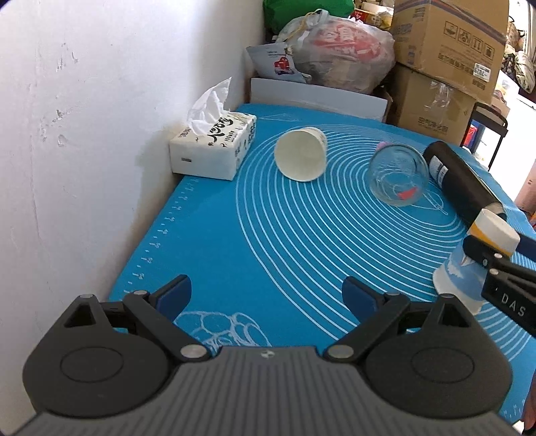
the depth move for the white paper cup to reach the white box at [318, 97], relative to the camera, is farther
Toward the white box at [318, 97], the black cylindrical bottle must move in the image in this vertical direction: up.
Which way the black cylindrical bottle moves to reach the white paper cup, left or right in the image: left.
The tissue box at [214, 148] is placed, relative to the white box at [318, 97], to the left in this shot.
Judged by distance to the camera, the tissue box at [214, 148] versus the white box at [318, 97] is closer.
